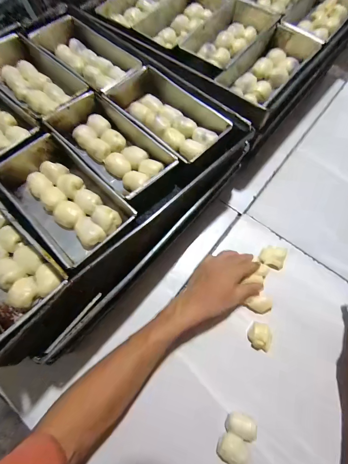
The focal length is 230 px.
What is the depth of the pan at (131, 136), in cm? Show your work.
Endpoints: (70, 100), (155, 182)
Real size ~ 18.4 cm
Size in pixels = sqrt((155 - 70)**2 + (182 - 100)**2) = 118 px
Distance = focal length * real size / size in pixels = 230 * 18.4 / 118 = 35.9 cm
